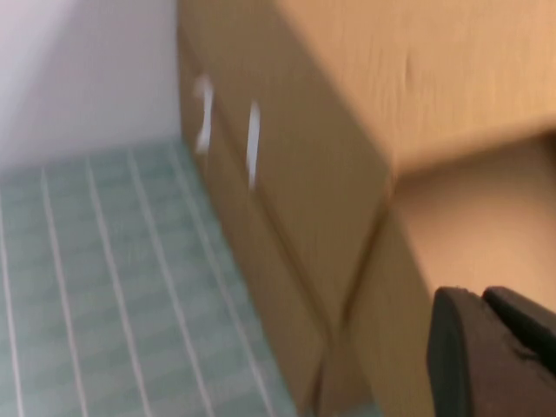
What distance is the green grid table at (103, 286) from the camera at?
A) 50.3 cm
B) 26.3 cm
A
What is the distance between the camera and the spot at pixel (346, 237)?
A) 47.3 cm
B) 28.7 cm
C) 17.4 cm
B
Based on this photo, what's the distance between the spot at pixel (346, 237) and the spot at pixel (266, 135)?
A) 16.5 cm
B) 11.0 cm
B
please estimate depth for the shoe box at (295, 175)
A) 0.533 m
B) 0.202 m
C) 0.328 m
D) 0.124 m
C
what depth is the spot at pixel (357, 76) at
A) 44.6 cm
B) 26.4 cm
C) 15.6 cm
B
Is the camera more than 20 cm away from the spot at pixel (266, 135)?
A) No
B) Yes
B
